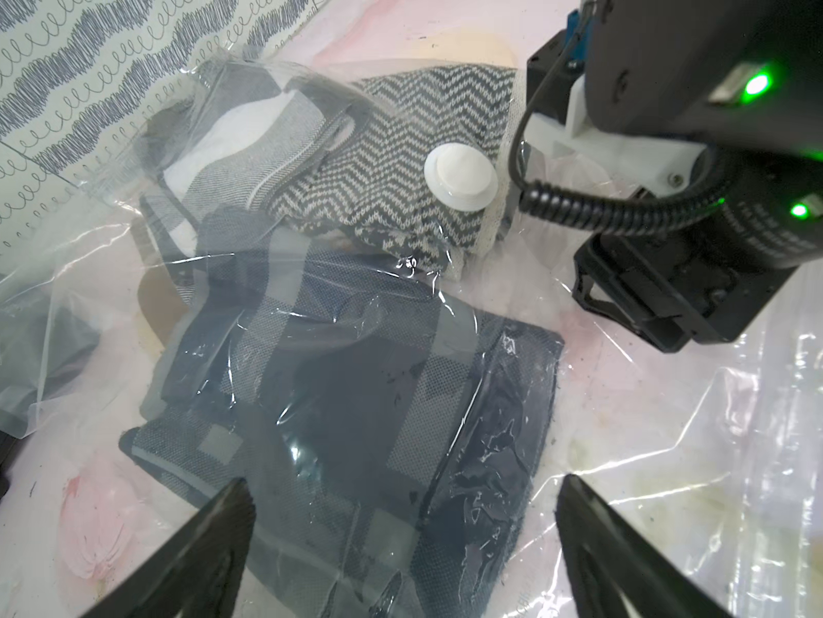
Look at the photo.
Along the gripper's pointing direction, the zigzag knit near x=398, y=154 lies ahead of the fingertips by 0.23 metres.
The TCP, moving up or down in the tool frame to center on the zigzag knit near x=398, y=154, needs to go 0.06 metres up.
